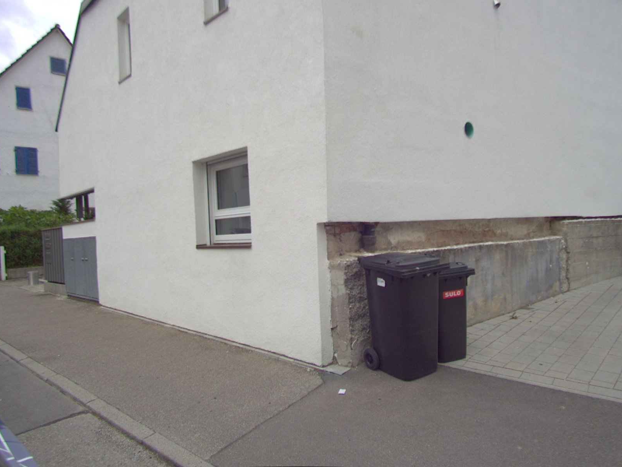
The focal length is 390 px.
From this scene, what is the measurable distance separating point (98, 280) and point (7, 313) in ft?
5.91

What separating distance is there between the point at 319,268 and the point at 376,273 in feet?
1.88

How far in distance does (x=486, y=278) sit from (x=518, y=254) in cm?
62

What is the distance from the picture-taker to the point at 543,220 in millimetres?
6250

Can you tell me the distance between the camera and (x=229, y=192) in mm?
5598

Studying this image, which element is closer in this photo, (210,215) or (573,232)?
(210,215)

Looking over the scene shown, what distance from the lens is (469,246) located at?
477 centimetres

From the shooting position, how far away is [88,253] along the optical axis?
7613 millimetres

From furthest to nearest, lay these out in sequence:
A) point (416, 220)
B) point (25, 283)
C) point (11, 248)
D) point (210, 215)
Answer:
point (11, 248), point (25, 283), point (210, 215), point (416, 220)

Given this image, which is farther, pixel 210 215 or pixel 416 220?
pixel 210 215

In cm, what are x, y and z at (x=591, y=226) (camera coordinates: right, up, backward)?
(472, 11, -664)

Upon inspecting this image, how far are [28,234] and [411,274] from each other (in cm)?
1532

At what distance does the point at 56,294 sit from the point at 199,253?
643 centimetres

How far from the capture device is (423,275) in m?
3.25

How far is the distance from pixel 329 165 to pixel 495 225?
3.05 metres

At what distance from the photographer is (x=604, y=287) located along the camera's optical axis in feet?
20.7

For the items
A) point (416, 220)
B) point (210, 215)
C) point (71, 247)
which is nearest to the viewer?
point (416, 220)

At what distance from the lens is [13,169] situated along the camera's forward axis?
59.0ft

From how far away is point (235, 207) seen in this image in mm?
4995

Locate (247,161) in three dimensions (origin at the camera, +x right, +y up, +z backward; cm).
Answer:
(-80, 88, -483)

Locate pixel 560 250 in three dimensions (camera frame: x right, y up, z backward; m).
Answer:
(3.84, -0.25, -6.08)

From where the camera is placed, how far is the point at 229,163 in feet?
16.6

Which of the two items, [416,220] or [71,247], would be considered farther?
[71,247]
